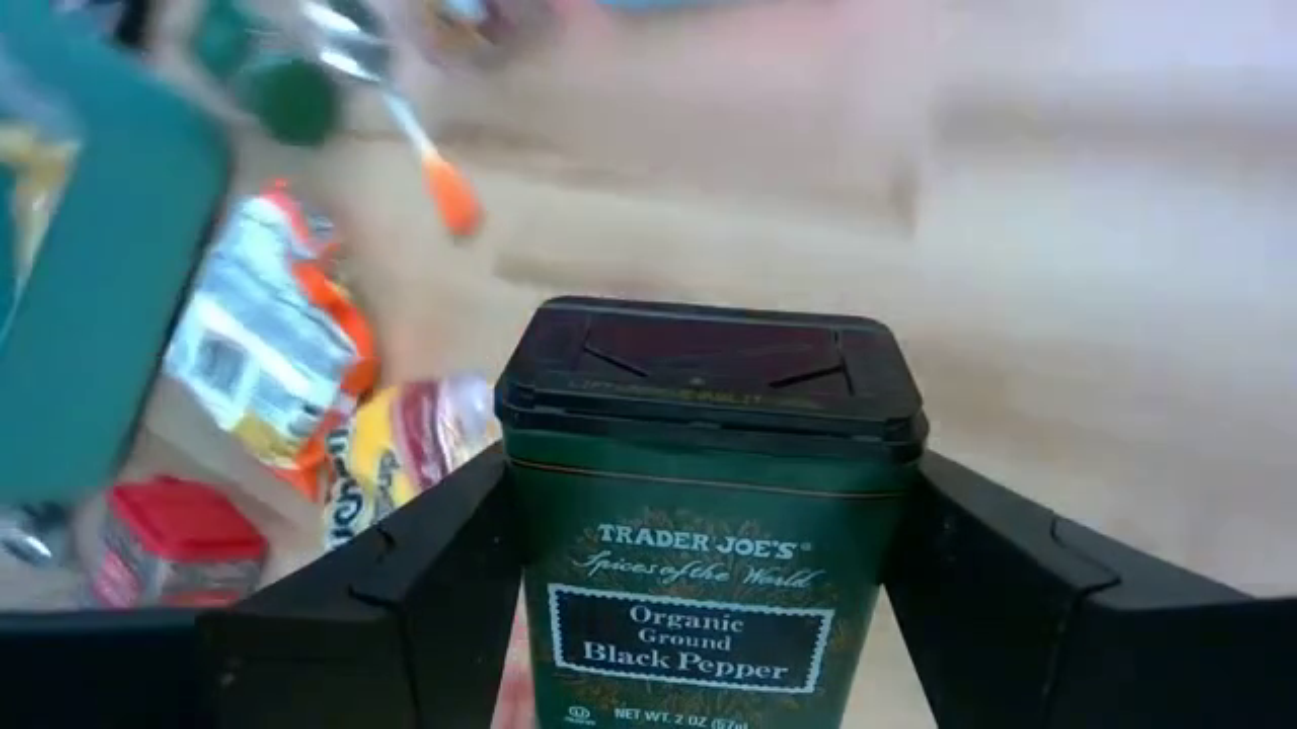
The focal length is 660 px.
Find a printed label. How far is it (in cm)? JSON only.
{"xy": [629, 636], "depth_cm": 10.4}
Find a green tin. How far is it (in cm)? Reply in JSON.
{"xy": [718, 426], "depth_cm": 8.3}
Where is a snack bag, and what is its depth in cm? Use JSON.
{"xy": [272, 357], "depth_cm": 27.7}
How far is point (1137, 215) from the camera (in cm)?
17.0
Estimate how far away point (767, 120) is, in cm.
22.8
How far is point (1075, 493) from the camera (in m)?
0.165
